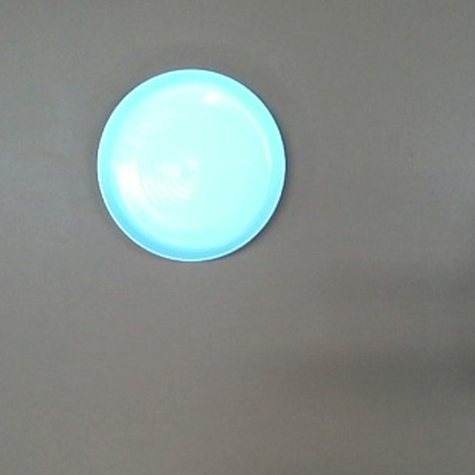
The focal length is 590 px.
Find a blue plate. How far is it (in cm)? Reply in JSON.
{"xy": [190, 158], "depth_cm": 59.2}
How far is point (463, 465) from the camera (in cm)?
63.3
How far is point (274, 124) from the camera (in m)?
0.576
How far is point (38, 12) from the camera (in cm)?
58.3
